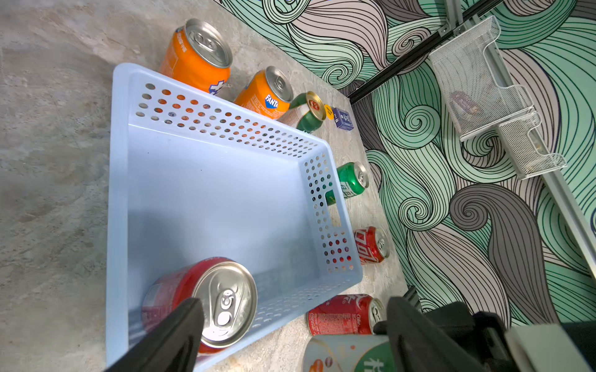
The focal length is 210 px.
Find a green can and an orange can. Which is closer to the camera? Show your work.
Green can: at (305, 114), depth ≈ 35.3 cm
Orange can: at (197, 61), depth ≈ 22.0 cm
Compare the depths: 22.0 < 35.3
Answer: orange can
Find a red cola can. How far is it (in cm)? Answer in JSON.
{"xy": [348, 314], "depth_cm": 30.6}
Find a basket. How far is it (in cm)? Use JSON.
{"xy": [222, 180], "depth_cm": 31.3}
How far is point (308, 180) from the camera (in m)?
0.443
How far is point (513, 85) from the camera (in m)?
0.523
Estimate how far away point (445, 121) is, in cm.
69.3
